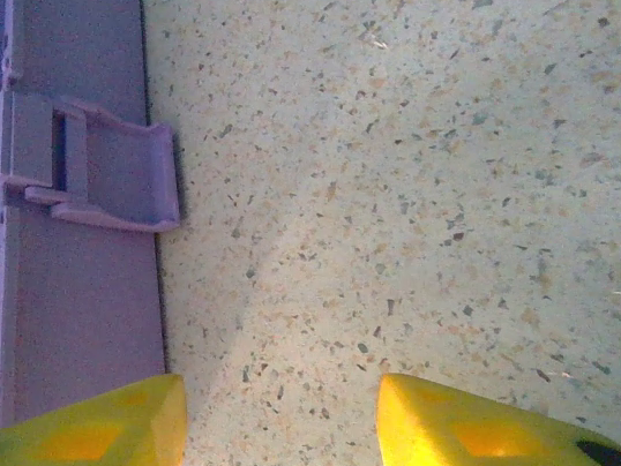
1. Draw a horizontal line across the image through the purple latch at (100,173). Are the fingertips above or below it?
below
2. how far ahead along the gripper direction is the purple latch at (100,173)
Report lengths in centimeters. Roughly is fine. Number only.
10
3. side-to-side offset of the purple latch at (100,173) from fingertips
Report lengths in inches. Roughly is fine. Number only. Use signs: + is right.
-3
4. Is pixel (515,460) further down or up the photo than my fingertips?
down
